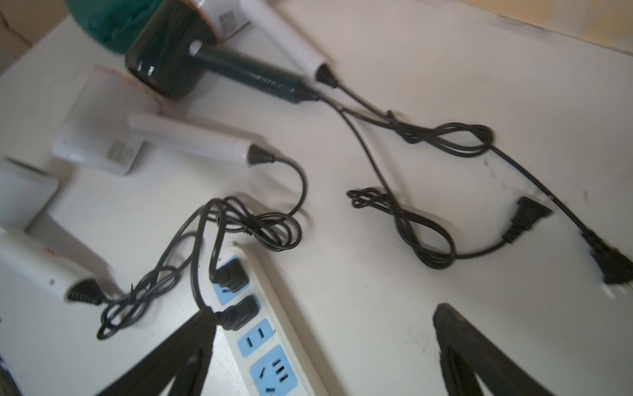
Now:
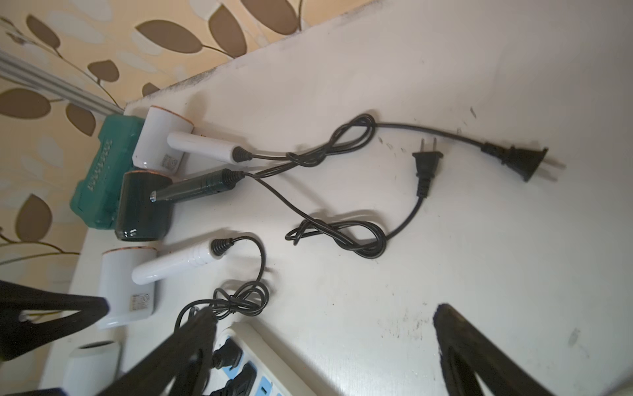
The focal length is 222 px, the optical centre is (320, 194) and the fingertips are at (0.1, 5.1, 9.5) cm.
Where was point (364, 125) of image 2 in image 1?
[480, 139]
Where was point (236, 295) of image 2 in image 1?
[258, 218]
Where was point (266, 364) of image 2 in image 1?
[272, 308]
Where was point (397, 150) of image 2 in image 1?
[498, 182]
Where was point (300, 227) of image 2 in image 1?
[373, 195]
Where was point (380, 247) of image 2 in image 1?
[447, 262]
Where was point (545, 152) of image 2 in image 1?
out of view
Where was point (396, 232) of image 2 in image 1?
[466, 257]
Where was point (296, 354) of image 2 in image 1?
[301, 313]
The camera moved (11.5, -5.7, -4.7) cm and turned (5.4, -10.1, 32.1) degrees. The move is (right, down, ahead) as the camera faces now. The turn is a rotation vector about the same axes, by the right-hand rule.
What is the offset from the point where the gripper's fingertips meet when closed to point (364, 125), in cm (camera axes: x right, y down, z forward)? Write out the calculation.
Same point in image 1: (480, 139)
Lens distortion: small
Corrected for the turn = (480, 139) rotated by (-5.4, 10.1, -32.1) degrees = (481, 59)
Disparity in x = 481 - 364 = 117 px
Pixels from centre = 481 - 320 = 161 px
Depth = (focal length * move right - pixels from centre * move ahead) / disparity = (222 * 11.5 - 161 * (-4.7)) / 117 = (2553 - (-756.7)) / 117 = 3309.7 / 117 = 28.3 cm
Right of the camera: about 5.6 cm
Down from the camera: about -8.1 cm
Offset = (right, down, depth) - fingertips = (5.6, -8.1, 28.3) - (0.1, 5.1, 9.5) = (5.5, -13.2, 18.8) cm
Would the fingertips close on that exact spot? no
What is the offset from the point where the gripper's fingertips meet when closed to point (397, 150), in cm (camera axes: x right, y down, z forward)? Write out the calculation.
Same point in image 1: (498, 182)
Lens distortion: small
Corrected for the turn = (498, 182) rotated by (-5.4, 10.1, -32.1) degrees = (531, 84)
Disparity in x = 531 - 397 = 134 px
Pixels from centre = 531 - 320 = 211 px
Depth = (focal length * move right - pixels from centre * move ahead) / disparity = (222 * 11.5 - 211 * (-4.7)) / 134 = (2553 - (-991.7)) / 134 = 3544.7 / 134 = 26.5 cm
Right of the camera: about 9.1 cm
Down from the camera: about -4.8 cm
Offset = (right, down, depth) - fingertips = (9.1, -4.8, 26.5) - (0.1, 5.1, 9.5) = (9.0, -9.9, 17.0) cm
Would the fingertips close on that exact spot? no
